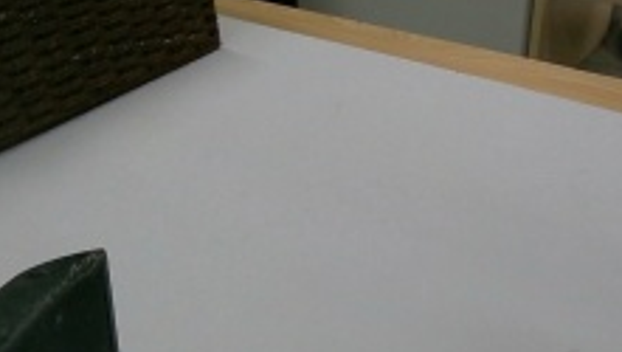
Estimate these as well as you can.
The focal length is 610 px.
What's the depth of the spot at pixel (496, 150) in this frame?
around 39.7 centimetres
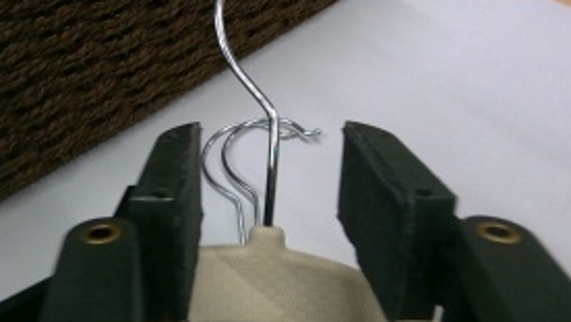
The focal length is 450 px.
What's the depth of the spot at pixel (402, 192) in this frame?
around 7.8 centimetres
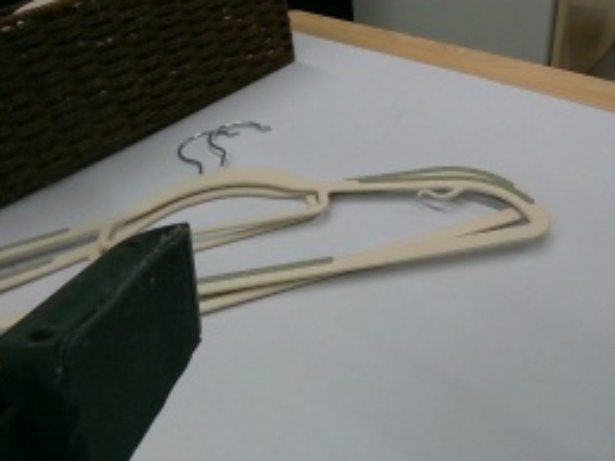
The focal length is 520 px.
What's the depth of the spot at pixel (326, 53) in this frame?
around 56.4 centimetres
